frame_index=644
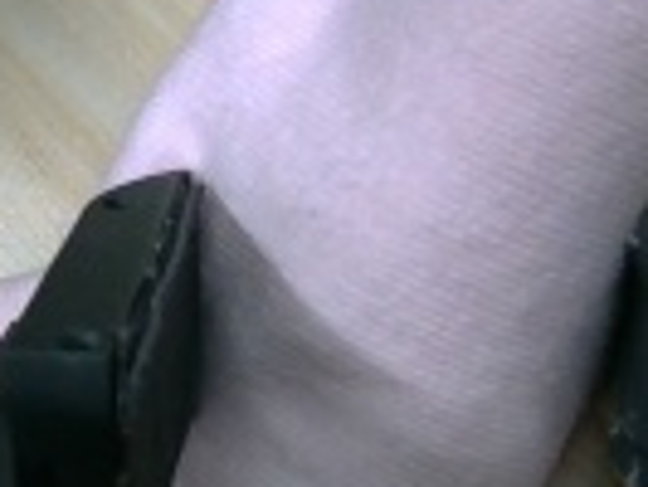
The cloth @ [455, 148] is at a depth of three inches.
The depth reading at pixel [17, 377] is three inches.
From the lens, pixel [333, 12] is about three inches away.
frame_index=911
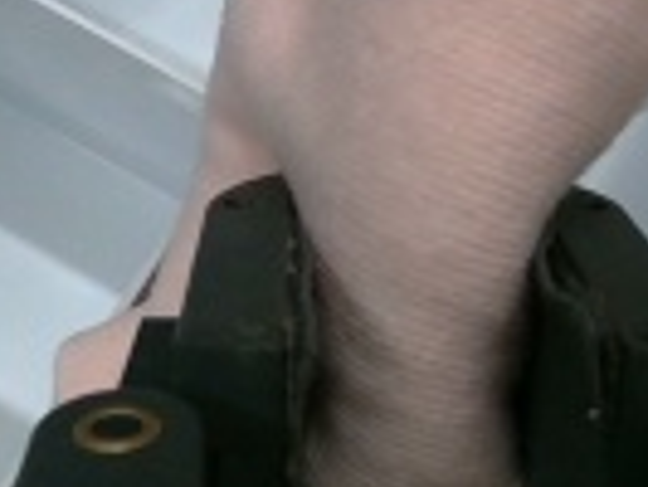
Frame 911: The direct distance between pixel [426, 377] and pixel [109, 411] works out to one inch.
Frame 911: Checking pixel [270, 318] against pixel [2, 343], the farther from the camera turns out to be pixel [2, 343].
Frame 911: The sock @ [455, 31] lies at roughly three inches from the camera.
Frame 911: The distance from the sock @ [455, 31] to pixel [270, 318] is one inch.
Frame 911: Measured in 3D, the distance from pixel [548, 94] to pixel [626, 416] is one inch.
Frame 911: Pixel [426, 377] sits three inches from the camera.
